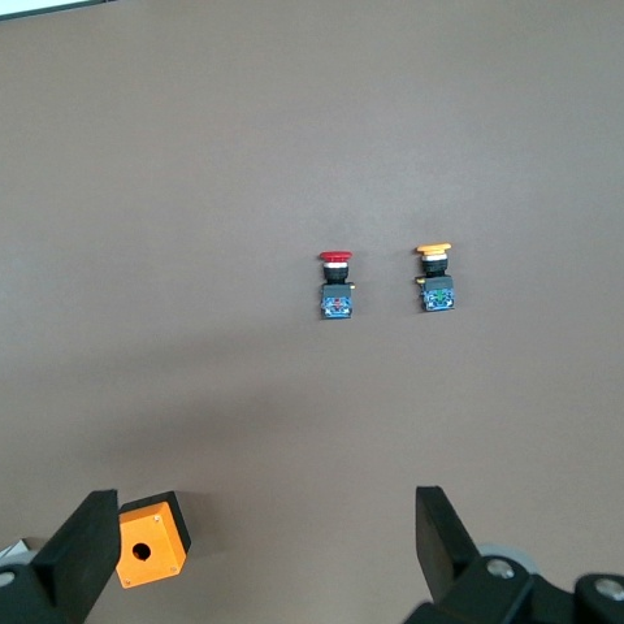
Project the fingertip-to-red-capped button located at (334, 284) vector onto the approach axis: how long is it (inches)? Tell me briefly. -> About 17.0 in along the axis.
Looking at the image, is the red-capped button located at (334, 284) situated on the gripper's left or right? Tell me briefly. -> Should be right.
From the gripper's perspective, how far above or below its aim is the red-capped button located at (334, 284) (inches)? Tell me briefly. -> Target offset 1.8 in up.
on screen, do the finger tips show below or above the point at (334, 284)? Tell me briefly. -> In the image, the finger tips are below the point at (334, 284).
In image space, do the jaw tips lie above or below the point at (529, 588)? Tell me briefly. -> In the picture, the jaw tips are above the point at (529, 588).
